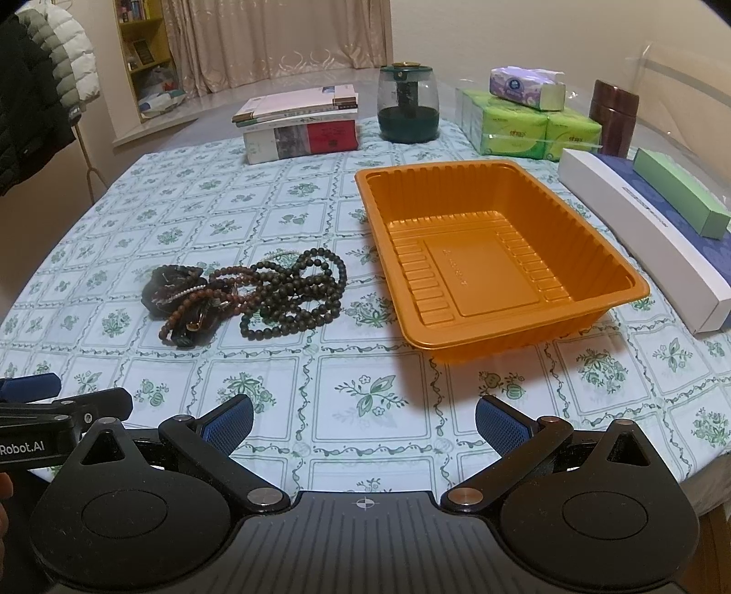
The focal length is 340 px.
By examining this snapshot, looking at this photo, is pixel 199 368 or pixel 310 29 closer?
pixel 199 368

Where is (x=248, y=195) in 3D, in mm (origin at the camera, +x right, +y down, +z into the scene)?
(-180, -186, 484)

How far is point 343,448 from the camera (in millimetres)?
218

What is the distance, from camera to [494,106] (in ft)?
1.651

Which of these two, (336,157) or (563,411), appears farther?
(336,157)

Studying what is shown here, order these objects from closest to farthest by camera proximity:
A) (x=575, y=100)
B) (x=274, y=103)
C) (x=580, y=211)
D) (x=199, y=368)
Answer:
(x=199, y=368), (x=580, y=211), (x=274, y=103), (x=575, y=100)

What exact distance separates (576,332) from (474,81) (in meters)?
1.351

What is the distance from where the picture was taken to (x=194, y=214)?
46.3 centimetres

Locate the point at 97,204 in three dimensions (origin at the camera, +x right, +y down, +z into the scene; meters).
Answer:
(-0.597, -0.249, 0.559)

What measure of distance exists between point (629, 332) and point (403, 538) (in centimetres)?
32.1

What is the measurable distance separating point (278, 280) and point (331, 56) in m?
2.018

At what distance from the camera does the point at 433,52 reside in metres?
1.052

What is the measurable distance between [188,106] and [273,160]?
4.947 ft

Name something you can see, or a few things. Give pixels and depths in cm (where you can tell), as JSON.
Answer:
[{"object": "pale tablecloth", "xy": [256, 365], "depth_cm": 26.9}, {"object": "green box", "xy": [680, 192]}, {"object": "brown canister", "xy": [614, 116], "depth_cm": 46.6}, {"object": "yellow shelf", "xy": [141, 41]}, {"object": "purple pack", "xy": [525, 87], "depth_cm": 48.2}]

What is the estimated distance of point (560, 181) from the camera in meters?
0.456

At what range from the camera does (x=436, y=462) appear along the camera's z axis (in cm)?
20.6

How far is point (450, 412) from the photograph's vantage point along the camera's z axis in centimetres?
22.8

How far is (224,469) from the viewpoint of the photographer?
0.209 ft
